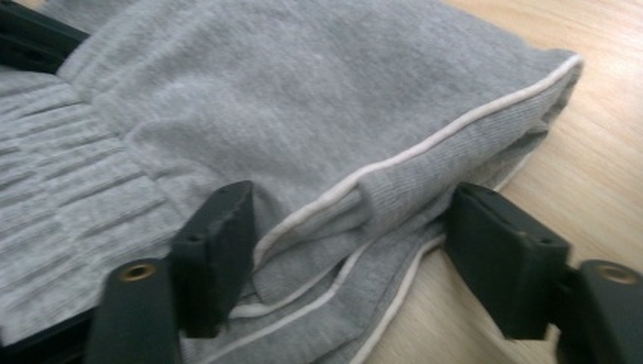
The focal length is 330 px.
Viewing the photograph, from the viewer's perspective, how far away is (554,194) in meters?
0.111

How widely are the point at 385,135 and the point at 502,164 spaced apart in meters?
0.039

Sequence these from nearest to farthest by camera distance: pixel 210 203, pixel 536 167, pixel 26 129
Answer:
pixel 210 203, pixel 536 167, pixel 26 129

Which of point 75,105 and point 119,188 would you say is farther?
point 75,105

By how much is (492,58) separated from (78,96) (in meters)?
0.175

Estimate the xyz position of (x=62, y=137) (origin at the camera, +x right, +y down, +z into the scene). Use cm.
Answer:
(-10.9, -1.9, 13.9)

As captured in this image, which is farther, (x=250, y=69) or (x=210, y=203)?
(x=250, y=69)

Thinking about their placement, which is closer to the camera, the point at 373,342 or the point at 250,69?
the point at 373,342

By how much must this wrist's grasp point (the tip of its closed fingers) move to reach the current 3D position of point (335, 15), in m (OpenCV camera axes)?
(-0.003, -0.066, 0.005)

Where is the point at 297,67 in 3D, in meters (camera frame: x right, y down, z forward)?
(-0.008, -0.038, 0.111)

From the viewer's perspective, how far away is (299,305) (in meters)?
0.089

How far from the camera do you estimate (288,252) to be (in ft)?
0.296

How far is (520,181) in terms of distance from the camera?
110mm

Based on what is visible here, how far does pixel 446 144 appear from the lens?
0.082 m

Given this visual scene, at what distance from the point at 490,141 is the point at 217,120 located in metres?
0.083

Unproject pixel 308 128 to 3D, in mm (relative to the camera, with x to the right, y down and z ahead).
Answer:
(-4, -17, 102)

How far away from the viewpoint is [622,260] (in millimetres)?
99

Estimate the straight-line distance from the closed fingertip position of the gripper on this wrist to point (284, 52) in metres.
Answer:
0.056

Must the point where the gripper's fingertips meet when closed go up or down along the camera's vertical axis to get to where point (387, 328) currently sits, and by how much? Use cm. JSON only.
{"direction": "down", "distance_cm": 3.5}

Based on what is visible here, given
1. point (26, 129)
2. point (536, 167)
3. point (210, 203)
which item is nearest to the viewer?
point (210, 203)

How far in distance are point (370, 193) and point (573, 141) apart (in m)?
0.091

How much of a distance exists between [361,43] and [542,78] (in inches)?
2.09

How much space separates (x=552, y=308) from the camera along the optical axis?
2.45 inches

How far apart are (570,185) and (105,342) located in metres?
0.135

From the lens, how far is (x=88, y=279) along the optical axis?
0.318 ft

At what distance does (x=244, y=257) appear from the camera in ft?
0.269

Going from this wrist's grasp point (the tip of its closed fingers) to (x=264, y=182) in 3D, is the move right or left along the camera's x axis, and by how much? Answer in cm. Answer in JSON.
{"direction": "left", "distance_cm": 2.6}
